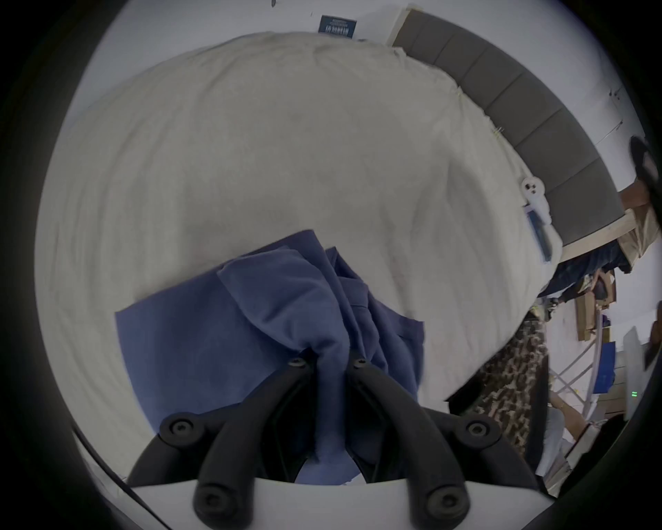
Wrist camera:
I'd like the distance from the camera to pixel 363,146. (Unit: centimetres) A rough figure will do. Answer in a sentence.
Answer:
The distance between the lens and pixel 363,146 is 21 centimetres.
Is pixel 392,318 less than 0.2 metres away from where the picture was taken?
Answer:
Yes
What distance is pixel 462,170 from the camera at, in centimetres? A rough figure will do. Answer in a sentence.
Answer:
From the viewpoint of this photo, pixel 462,170 is 25 centimetres away.
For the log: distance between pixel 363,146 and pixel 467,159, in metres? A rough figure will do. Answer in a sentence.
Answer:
The direct distance between pixel 363,146 and pixel 467,159 works out to 0.22 metres.
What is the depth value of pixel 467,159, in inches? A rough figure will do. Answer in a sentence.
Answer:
Along the camera's viewing axis, pixel 467,159 is 11 inches out.
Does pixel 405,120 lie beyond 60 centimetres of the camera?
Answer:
No
